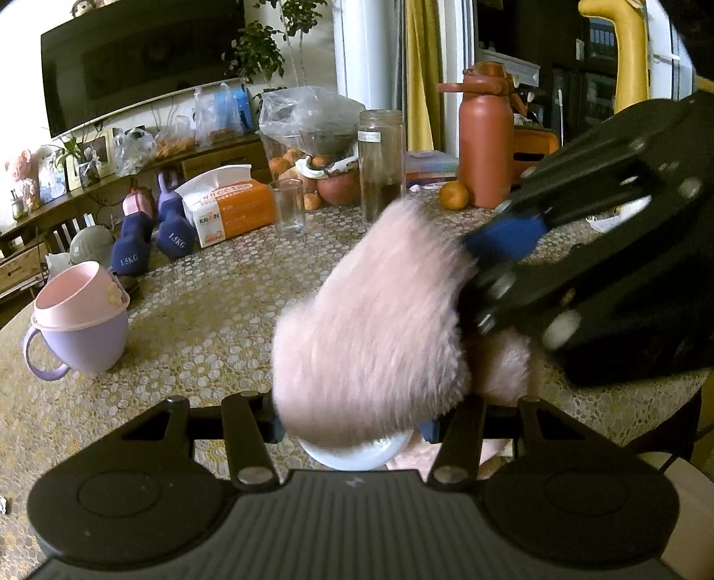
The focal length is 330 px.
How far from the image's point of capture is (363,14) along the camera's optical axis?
126.1cm

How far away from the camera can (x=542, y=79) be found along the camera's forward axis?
1726mm

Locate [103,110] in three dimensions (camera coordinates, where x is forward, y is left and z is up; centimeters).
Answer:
(120.9, 135.2, 100.6)

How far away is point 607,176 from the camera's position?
0.090 m

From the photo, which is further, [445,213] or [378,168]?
[445,213]

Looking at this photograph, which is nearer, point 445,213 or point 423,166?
point 445,213

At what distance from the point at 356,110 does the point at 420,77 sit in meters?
1.161

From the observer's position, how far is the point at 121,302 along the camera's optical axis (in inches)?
10.72

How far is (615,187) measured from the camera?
0.090 metres

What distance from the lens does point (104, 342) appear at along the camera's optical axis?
25.4 cm

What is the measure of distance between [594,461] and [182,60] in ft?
6.623

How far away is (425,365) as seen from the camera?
0.289 feet

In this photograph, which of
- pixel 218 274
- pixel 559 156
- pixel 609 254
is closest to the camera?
pixel 609 254

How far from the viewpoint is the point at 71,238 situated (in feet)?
4.470

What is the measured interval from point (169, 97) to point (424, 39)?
4.578ft

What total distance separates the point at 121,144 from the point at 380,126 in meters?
1.473

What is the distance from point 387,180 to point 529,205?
36.1cm

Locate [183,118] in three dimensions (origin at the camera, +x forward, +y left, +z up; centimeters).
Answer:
(144.2, 91.8, 96.1)

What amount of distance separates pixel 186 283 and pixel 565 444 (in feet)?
1.470

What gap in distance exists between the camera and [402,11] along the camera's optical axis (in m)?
1.229

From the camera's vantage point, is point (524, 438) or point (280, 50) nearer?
point (524, 438)

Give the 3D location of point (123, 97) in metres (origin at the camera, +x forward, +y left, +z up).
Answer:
(1.232, 1.234, 1.068)

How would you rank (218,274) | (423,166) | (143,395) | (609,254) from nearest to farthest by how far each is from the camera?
(609,254) < (143,395) < (218,274) < (423,166)
